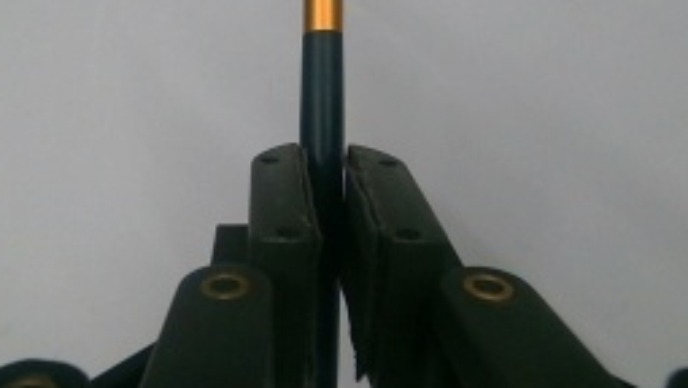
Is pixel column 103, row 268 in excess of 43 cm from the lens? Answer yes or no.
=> no
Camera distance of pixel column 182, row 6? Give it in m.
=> roughly 0.21 m
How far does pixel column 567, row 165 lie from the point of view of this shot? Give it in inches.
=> roughly 7 in
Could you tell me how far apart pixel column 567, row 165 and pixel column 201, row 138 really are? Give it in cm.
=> roughly 11 cm
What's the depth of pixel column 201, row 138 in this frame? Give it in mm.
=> roughly 188 mm
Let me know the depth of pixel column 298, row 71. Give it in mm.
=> roughly 196 mm
